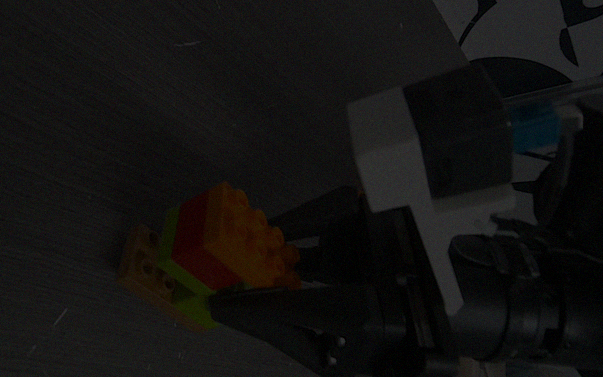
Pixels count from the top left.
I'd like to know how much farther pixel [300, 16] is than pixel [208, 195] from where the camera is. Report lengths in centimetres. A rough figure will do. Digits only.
20
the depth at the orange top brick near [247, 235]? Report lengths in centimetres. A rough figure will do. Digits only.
18
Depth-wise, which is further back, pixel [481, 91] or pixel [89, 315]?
pixel [89, 315]
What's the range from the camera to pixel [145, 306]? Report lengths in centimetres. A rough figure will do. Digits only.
21
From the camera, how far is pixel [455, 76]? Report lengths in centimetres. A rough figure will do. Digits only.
14
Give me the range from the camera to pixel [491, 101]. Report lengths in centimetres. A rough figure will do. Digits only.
14
